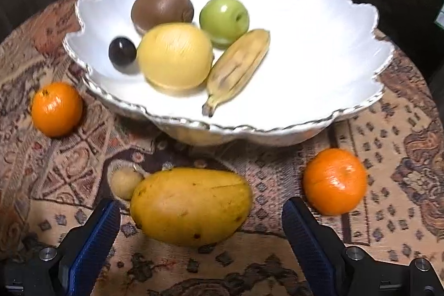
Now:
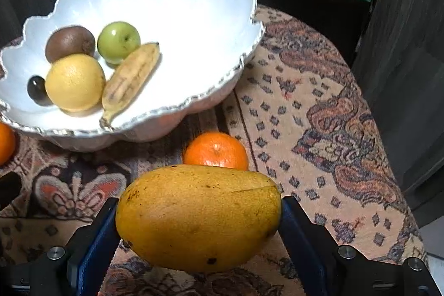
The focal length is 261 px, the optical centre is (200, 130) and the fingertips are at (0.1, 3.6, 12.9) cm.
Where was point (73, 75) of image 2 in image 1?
[185, 47]
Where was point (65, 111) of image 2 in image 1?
[155, 86]
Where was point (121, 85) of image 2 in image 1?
[235, 71]
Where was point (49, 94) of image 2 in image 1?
[143, 63]
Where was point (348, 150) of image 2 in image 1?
[433, 185]
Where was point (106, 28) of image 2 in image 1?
[213, 1]
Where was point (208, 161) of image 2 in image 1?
[336, 181]
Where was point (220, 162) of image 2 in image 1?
[345, 183]
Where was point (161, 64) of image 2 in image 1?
[268, 55]
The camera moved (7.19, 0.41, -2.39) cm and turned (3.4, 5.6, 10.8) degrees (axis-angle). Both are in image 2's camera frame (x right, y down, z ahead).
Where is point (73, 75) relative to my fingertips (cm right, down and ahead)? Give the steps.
In image 1: (185, 47)
Lens distortion: too large to triangulate
Depth by eye: about 20.7 cm
Right of the camera: about -11.2 cm
Down from the camera: about -4.9 cm
From the fingertips = (right, down, depth) - fingertips = (-11.2, -4.9, 20.7) - (0.1, 3.6, 12.9) = (-11.3, -8.5, 7.8) cm
Between the fingers? no
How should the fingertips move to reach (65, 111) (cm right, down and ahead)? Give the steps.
In image 1: (155, 86)
Lens distortion: too large to triangulate
Depth by eye: about 23.1 cm
Right of the camera: about -13.2 cm
Down from the camera: about -1.9 cm
From the fingertips = (right, down, depth) - fingertips = (-13.2, -1.9, 23.1) - (0.1, 3.6, 12.9) = (-13.3, -5.5, 10.2) cm
Between the fingers? no
